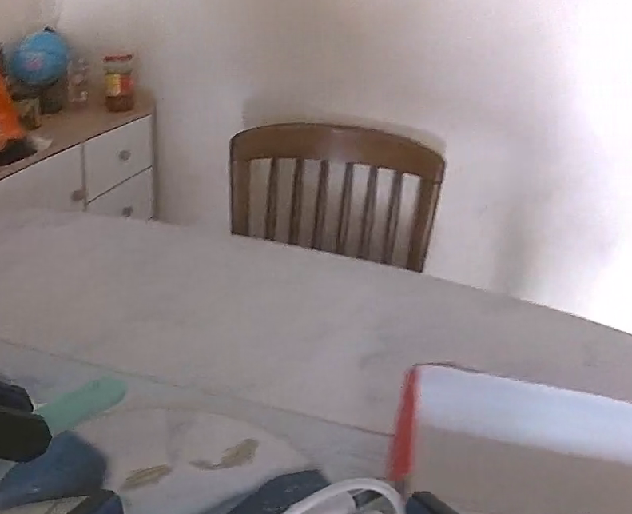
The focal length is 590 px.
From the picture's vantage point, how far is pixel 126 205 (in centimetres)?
134.7

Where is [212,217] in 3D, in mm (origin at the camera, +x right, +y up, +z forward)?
(-259, 102, 1486)

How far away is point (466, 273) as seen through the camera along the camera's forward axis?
1377 mm

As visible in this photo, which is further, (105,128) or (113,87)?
(113,87)

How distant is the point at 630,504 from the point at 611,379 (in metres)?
0.220

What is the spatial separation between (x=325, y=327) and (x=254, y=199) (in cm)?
78.4

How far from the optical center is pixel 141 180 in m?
1.387

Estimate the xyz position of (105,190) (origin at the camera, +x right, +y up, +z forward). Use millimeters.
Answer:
(-454, 155, 1240)

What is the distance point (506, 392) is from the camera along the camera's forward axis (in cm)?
33.4

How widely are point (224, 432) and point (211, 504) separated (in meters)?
0.074

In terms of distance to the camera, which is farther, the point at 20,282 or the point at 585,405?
the point at 20,282

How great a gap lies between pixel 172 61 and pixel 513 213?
0.861 m

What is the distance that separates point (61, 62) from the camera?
131.6 centimetres

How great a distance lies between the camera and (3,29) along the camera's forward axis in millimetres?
1248

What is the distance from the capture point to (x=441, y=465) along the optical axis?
0.361 m

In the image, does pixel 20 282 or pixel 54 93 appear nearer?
pixel 20 282

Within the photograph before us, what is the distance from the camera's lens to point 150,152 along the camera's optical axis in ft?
4.650
